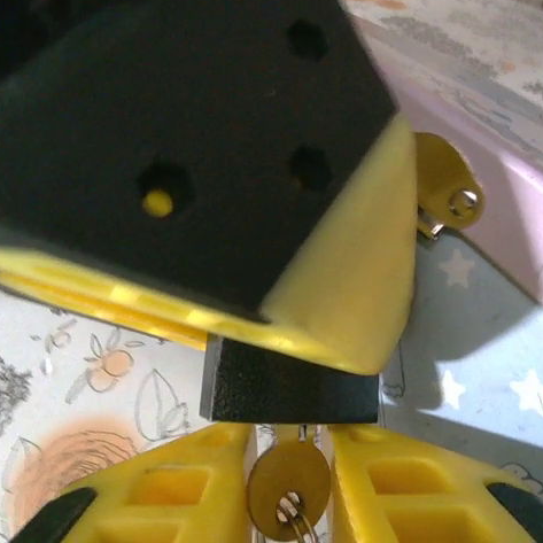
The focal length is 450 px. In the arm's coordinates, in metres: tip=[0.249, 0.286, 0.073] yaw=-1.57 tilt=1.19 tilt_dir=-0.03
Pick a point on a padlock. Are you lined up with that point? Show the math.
Padlock: at (292, 388)
Where the gripper would land if it went straight down: (289, 437)
Gap right in the image ~ -0.001 m
Gap up in the image ~ -0.004 m
Image right, in the arm's axes = (cos(yaw), sin(yaw)) = (cos(-1.57), sin(-1.57)) = (0.001, -1.000)
Image up, in the arm's axes = (-sin(yaw), cos(yaw)) = (1.000, 0.001)
Move = gap right * image right + gap up * image up = -0.001 * (0.001, -1.000) + (-0.004) * (1.000, 0.001) = (-0.004, 0.001) m
Target = tip + move = (0.249, 0.286) + (-0.004, 0.001) = (0.245, 0.287) m
Length of the move = sqrt((-0.004)**2 + 0.001**2) = 0.004 m
Lined up (within 0.02 m)? 0.004 < 0.02, so yes
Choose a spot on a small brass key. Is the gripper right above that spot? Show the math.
Small brass key: at (284, 486)
Where the gripper would land if it went straight down: (289, 437)
Gap right in the image ~ -0.002 m
Gap up in the image ~ -0.014 m
Image right, in the arm's axes = (cos(yaw), sin(yaw)) = (cos(-1.57), sin(-1.57)) = (0.001, -1.000)
Image up, in the arm's axes = (-sin(yaw), cos(yaw)) = (1.000, 0.001)
Move = gap right * image right + gap up * image up = -0.002 * (0.001, -1.000) + (-0.014) * (1.000, 0.001) = (-0.014, 0.002) m
Target = tip + move = (0.249, 0.286) + (-0.014, 0.002) = (0.235, 0.288) m
Length of the move = sqrt((-0.014)**2 + 0.002**2) = 0.014 m
Lined up (within 0.02 m)? 0.014 < 0.02, so yes
